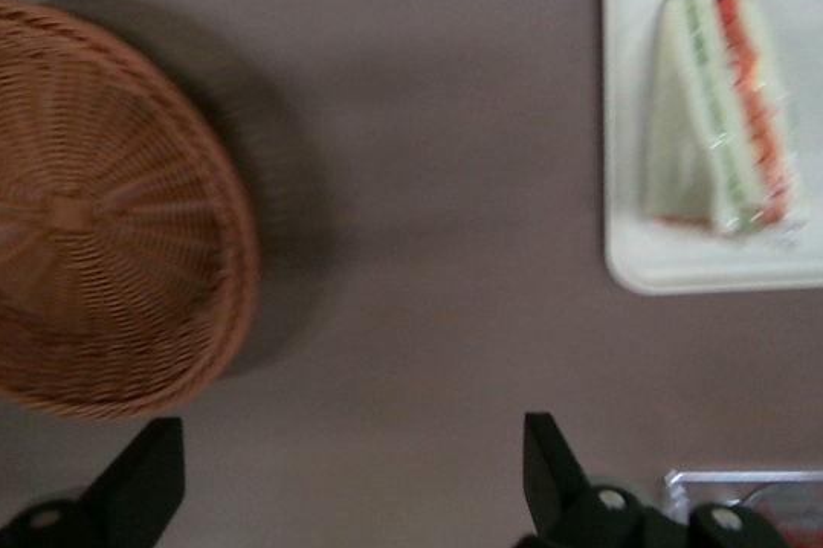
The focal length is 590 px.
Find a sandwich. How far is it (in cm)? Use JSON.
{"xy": [726, 115], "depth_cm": 30.3}
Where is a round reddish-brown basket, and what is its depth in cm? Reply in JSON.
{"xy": [77, 208], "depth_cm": 42.6}
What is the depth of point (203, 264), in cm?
41.9
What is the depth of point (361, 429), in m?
0.481
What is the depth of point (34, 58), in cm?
37.6
